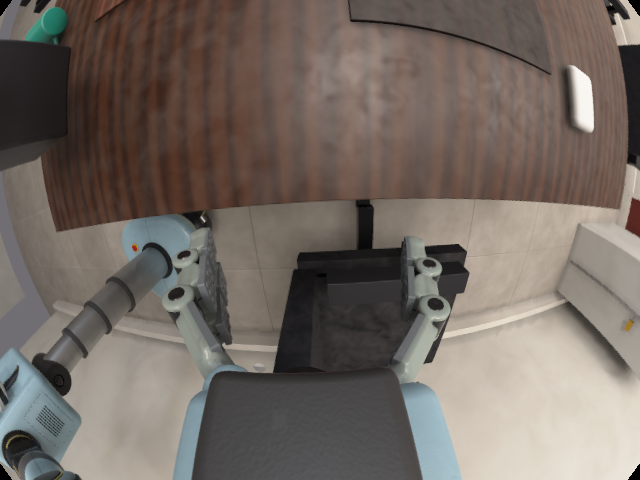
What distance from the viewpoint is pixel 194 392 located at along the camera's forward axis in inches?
42.10

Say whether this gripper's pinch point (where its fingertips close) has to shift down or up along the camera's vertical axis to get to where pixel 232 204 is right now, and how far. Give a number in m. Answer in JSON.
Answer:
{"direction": "up", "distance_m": 0.058}

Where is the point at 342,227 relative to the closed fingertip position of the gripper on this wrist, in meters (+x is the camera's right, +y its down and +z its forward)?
(0.117, -0.070, 1.010)

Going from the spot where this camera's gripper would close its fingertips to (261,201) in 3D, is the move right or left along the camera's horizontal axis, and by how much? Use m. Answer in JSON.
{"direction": "left", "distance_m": 0.074}

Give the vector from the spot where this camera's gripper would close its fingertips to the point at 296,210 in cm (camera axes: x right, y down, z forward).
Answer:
(-10.7, -15.0, 97.8)

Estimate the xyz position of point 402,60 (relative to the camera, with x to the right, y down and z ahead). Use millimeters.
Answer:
(108, -234, 231)

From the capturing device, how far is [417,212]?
1119 millimetres

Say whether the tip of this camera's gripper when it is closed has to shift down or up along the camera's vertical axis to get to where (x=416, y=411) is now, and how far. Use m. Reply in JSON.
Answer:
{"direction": "down", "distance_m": 0.031}

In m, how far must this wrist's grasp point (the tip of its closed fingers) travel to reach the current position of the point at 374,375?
0.115

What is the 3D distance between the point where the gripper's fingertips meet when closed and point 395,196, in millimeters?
207

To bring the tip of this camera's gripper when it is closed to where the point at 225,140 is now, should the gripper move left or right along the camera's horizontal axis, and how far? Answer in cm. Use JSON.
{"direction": "left", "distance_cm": 12.0}

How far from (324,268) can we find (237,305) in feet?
3.102

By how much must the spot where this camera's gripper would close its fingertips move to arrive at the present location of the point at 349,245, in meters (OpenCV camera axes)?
(0.157, 0.020, 1.049)

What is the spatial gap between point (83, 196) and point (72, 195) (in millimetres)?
51

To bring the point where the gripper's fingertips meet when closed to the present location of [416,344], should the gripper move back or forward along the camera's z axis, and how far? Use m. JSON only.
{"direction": "back", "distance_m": 0.070}

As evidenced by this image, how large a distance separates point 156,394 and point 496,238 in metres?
2.338

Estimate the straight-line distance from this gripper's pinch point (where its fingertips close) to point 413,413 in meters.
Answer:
0.113

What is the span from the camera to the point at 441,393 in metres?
1.003

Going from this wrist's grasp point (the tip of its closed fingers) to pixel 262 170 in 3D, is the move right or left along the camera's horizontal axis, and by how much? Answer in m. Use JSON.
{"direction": "left", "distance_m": 0.069}

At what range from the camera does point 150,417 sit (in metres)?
0.834
